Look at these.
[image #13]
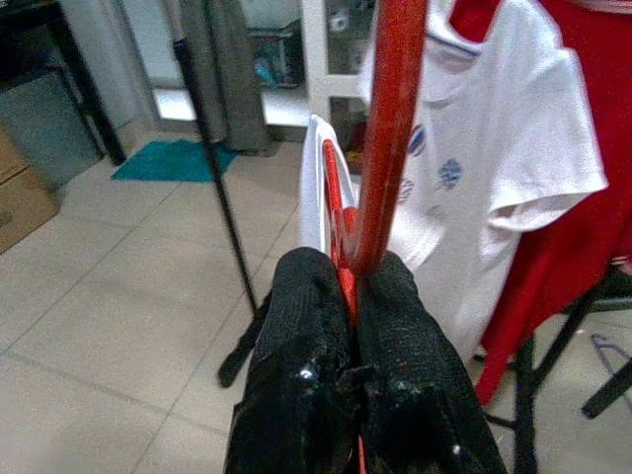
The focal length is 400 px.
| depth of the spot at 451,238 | 56.6 cm |
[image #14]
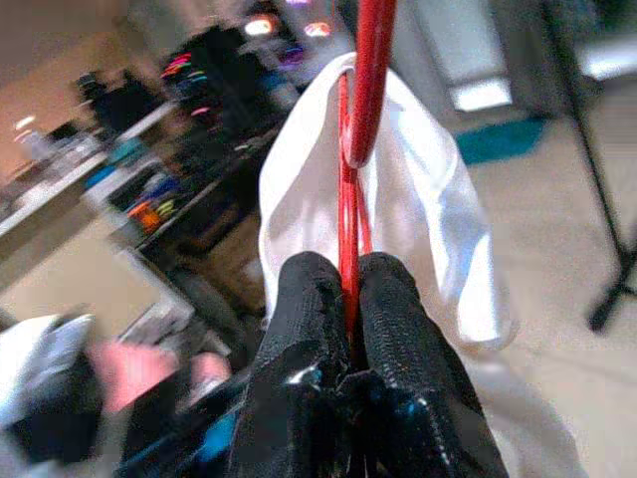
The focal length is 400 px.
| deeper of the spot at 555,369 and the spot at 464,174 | the spot at 555,369 |
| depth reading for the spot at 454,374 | 6.2 cm |
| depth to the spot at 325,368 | 6.1 cm |
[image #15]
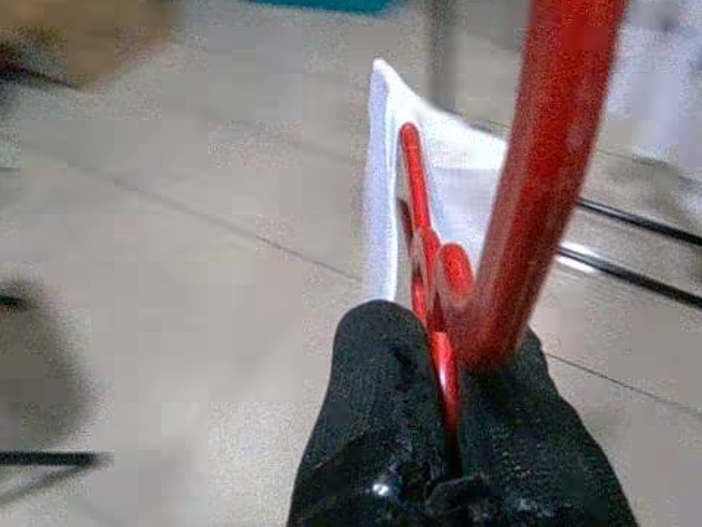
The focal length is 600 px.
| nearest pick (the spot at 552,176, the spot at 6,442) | the spot at 552,176 |
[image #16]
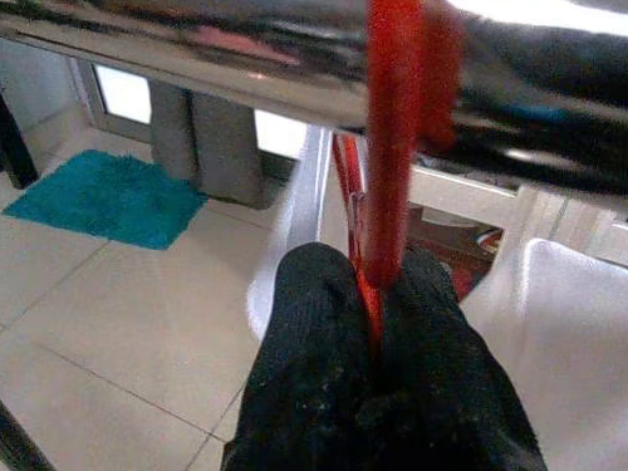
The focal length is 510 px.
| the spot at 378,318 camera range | 7.2 cm |
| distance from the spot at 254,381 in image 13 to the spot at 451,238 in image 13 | 54.3 cm |
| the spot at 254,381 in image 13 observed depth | 6.2 cm |
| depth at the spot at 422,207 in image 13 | 63.0 cm |
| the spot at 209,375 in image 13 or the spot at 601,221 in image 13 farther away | the spot at 209,375 in image 13 |
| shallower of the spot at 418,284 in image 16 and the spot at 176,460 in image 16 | the spot at 418,284 in image 16 |
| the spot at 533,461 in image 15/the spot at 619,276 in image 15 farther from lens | the spot at 619,276 in image 15 |
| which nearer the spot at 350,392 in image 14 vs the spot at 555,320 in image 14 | the spot at 350,392 in image 14 |
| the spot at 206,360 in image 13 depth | 97.2 cm |
